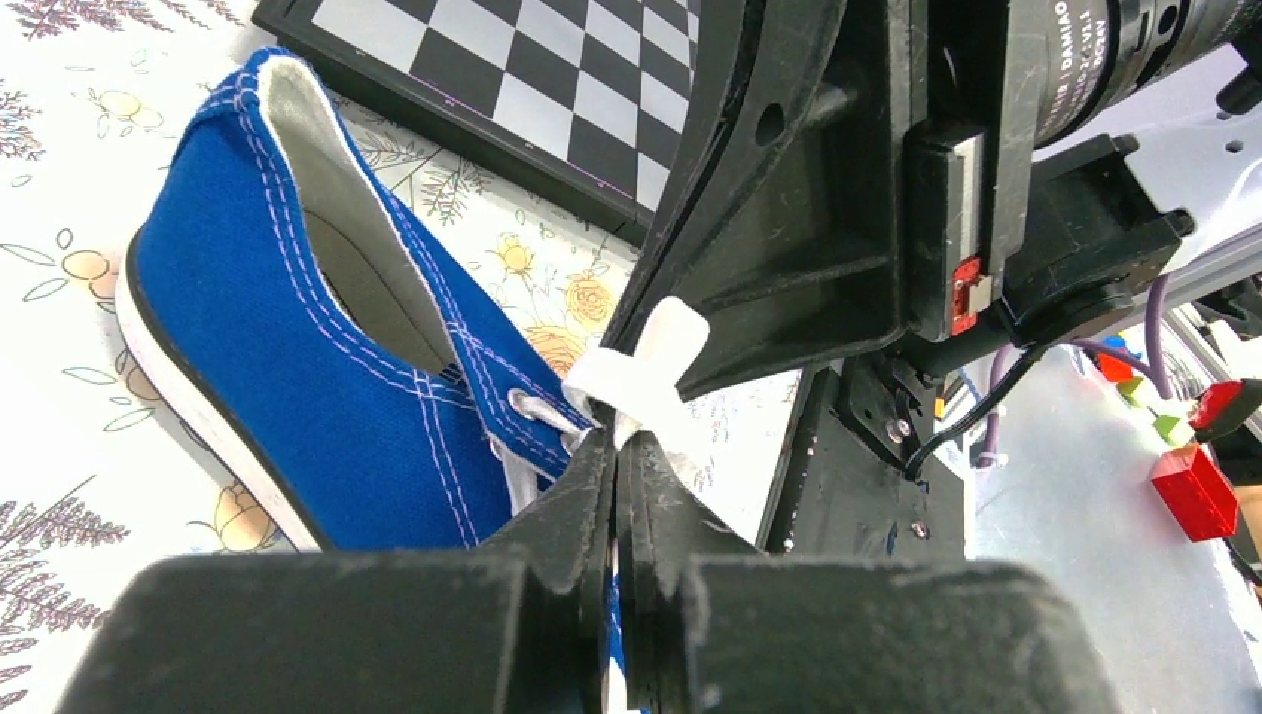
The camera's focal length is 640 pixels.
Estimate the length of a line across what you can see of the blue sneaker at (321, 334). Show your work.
Real size ≈ 7.4 cm
Edge pixels: (199, 434), (436, 243)
Apparent size = √((436 − 199)² + (434 − 243)²) = 304 px
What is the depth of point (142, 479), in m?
0.15
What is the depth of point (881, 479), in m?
0.34
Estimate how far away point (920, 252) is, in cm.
14.5
